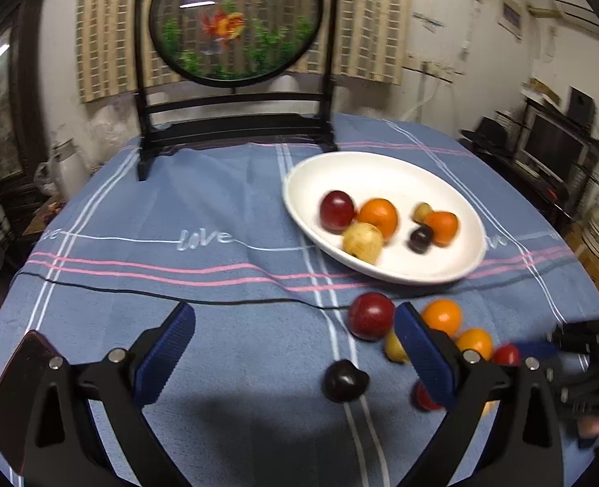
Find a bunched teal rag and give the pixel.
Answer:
The camera can't see the bunched teal rag from here.
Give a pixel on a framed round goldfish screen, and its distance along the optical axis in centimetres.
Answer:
(235, 28), 28.3 centimeters
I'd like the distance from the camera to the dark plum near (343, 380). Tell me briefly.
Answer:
The dark plum near (343, 380) sits 14.1 centimeters from the camera.
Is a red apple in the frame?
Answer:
yes
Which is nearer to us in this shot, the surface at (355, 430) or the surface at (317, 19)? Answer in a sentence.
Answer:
Comparing the surface at (355, 430) with the surface at (317, 19), the nearer to the camera is the surface at (355, 430).
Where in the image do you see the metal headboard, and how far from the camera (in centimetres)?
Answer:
I can't answer that: there isn't a metal headboard in the photo.
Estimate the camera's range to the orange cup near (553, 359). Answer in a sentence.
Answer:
I don't see the orange cup anywhere in the frame.
